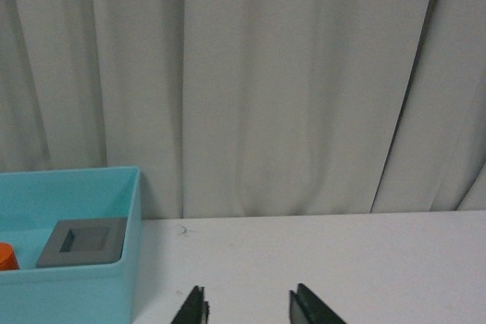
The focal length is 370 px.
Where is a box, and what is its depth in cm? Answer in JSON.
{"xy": [29, 302], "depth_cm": 37.5}
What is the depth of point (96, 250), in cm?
42.6
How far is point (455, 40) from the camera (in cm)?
45.7
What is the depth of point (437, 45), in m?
0.462
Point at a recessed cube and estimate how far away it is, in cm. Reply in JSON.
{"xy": [78, 242], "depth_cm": 44.8}
